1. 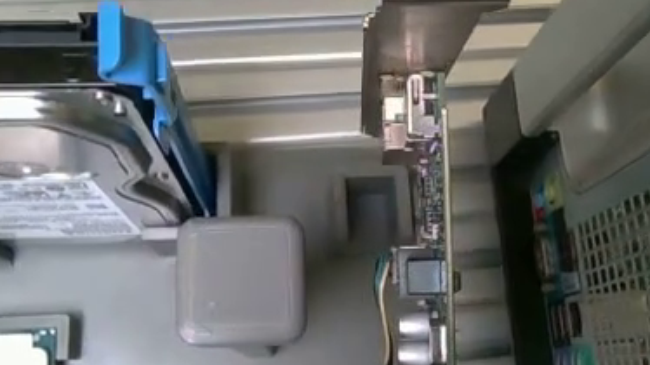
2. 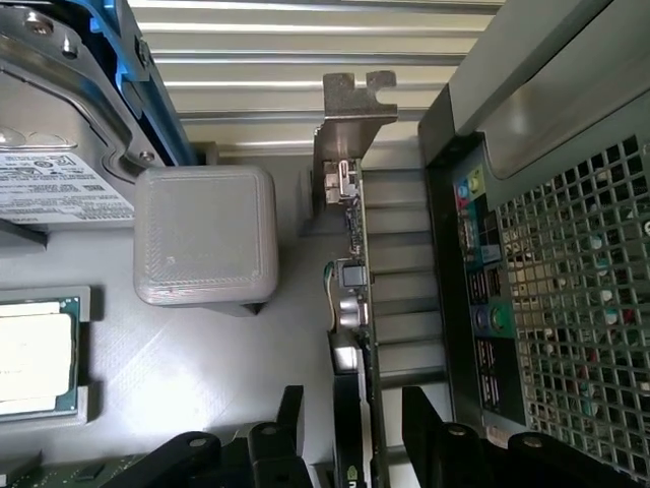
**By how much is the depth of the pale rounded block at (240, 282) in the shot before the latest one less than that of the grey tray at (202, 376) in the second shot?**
5.1 cm

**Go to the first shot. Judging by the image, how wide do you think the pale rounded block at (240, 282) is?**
Approx. 2.8 cm

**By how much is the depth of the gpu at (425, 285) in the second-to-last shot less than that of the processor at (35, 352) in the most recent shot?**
4.1 cm

